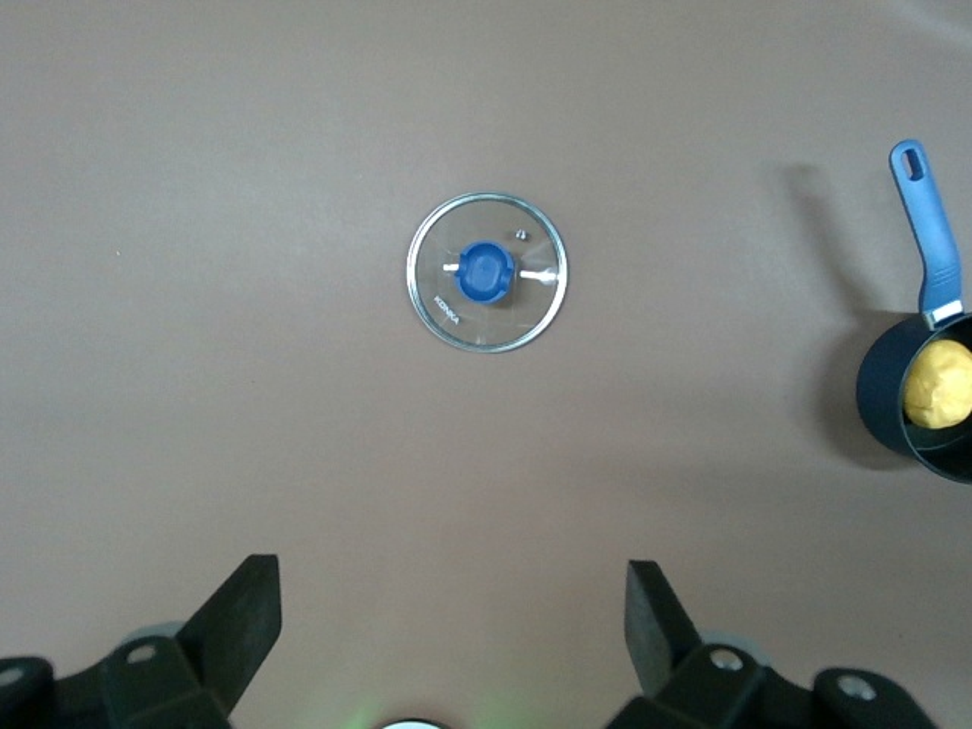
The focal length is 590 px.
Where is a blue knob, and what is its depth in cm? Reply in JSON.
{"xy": [483, 277], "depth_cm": 58.1}
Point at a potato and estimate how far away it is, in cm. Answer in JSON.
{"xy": [939, 375], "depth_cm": 57.8}
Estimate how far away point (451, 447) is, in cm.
66.4
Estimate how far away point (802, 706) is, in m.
0.099
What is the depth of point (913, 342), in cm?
56.8
